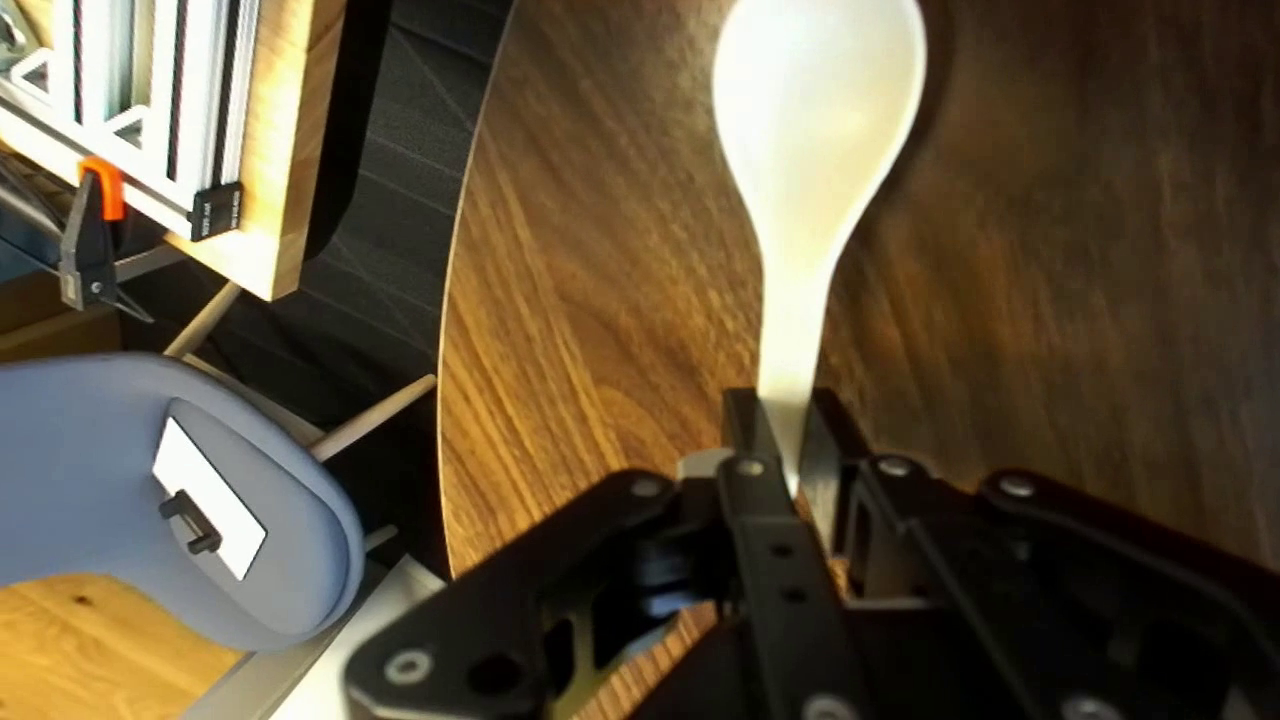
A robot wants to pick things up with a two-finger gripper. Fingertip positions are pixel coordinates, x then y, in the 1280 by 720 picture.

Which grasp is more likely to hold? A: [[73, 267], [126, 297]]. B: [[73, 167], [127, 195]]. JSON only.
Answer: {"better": "A", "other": "slips"}

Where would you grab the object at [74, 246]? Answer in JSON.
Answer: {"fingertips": [[67, 204], [139, 255]]}

